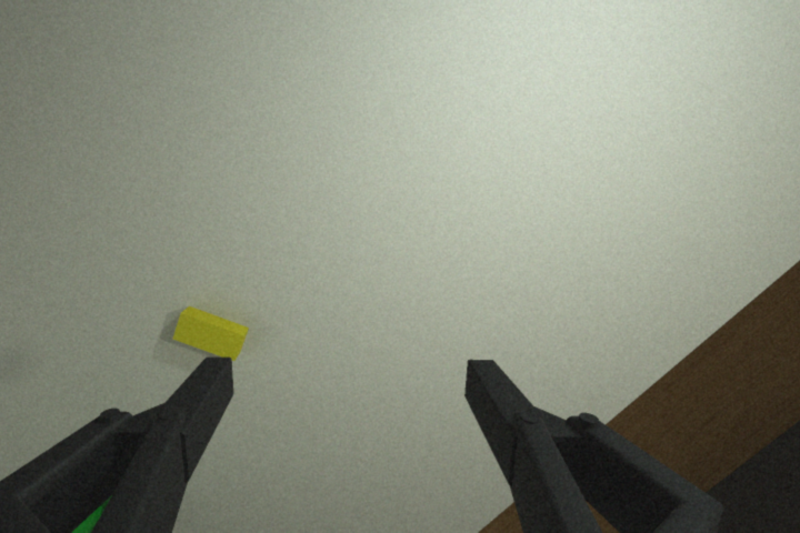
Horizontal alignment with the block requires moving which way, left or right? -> Left.
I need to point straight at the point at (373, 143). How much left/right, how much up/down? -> 2.4 centimeters to the right and 9.4 centimeters up to line up with the point at (373, 143).
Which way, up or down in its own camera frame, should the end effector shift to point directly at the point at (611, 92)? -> In the picture, up.
